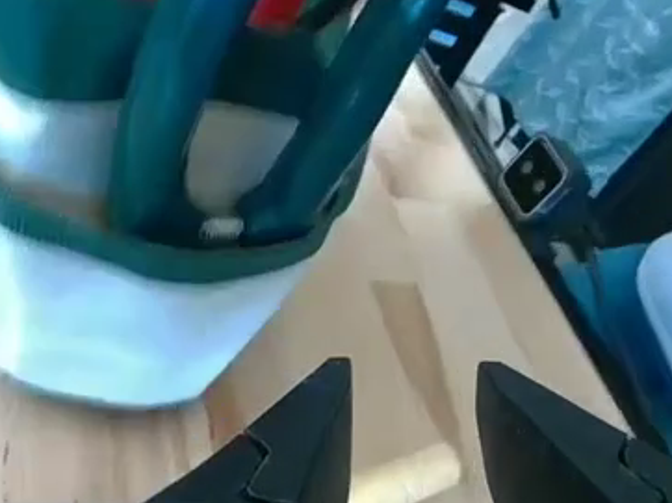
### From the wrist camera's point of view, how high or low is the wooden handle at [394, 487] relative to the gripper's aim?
Down by 8.7 centimeters

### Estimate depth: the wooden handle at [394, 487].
21.8 centimeters

